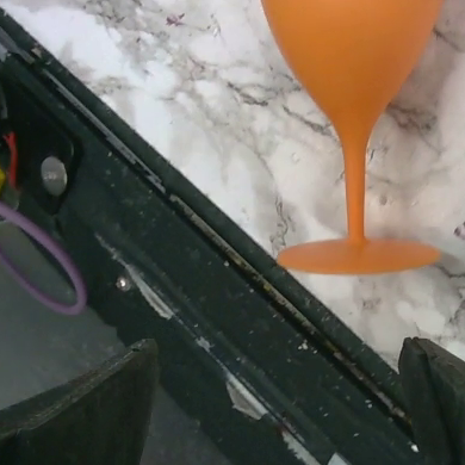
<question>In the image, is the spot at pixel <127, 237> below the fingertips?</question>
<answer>no</answer>
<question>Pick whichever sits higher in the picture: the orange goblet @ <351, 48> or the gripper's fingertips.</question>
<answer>the orange goblet @ <351, 48></answer>
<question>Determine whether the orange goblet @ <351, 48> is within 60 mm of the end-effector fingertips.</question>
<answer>no</answer>
